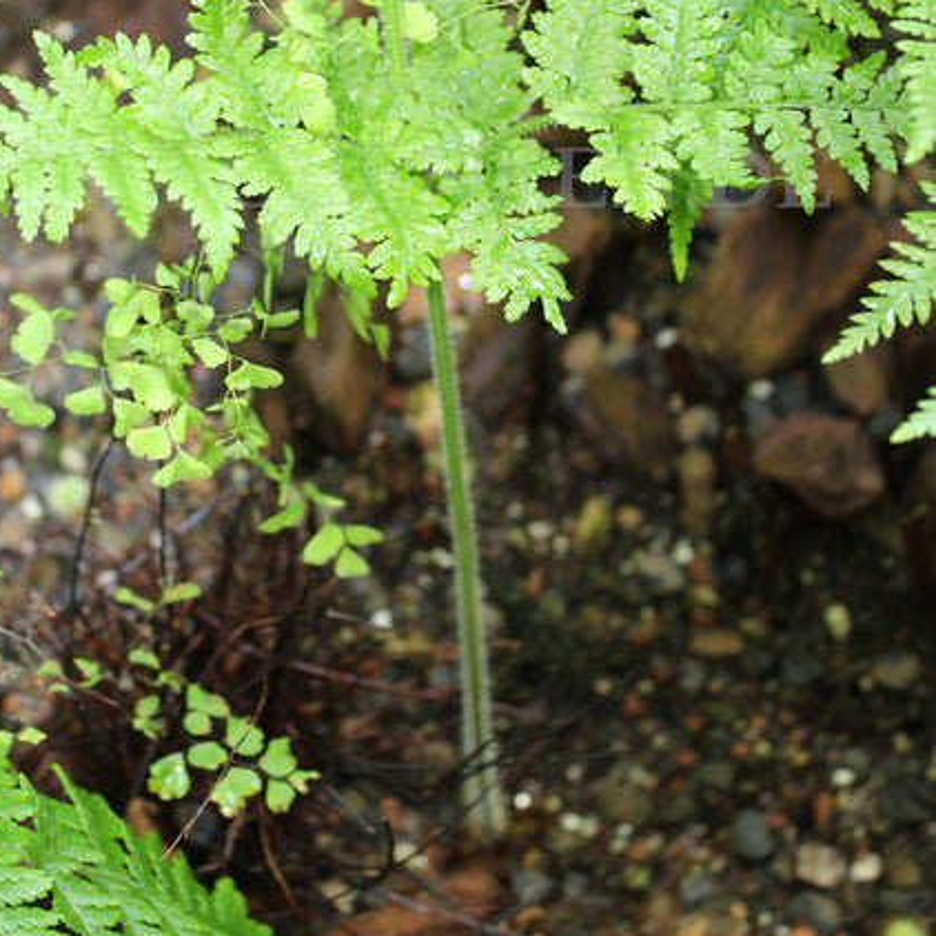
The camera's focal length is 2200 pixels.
In this picture, how far from the camera is the fern stem at pixel (442, 340)?
A. 40cm
B. 69cm
C. 24cm
A
how far away is the point at (859, 116) from the camera in this shot
A. 38cm
B. 22cm
C. 66cm
A
For this image, determine the depth of the brown rock at pixel (777, 285).
A. 82cm
B. 51cm
C. 132cm
B
Distance from the fern stem at pixel (442, 340) to the brown rock at pixel (777, 285)?
A. 27cm
B. 13cm
B
Tell which is farther away: the green fern frond at pixel (1, 868) or the point at (728, 426).
A. the point at (728, 426)
B. the green fern frond at pixel (1, 868)
A
